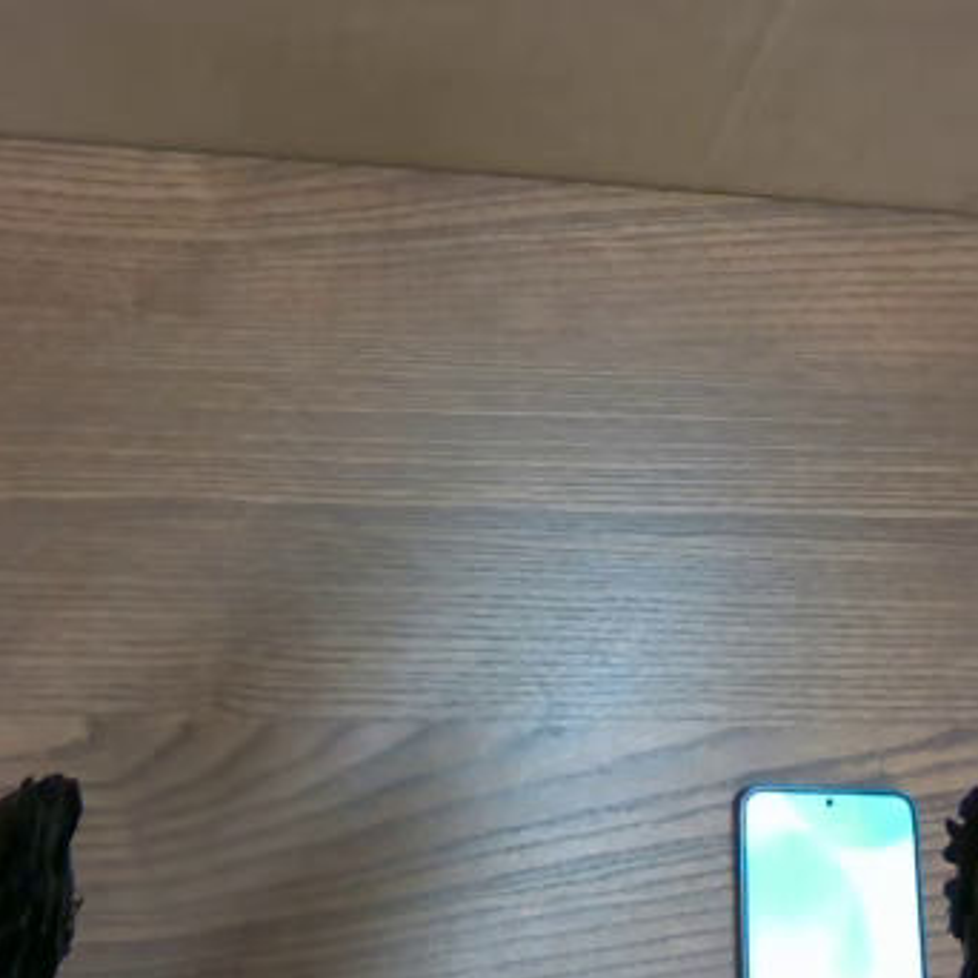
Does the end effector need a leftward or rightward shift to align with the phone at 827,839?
For the phone at 827,839, it's right.
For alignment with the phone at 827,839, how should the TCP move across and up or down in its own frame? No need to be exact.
It's 125 millimeters right and 213 millimeters down in the gripper's frame.
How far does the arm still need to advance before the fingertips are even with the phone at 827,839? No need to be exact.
About 211 millimeters along the axis.
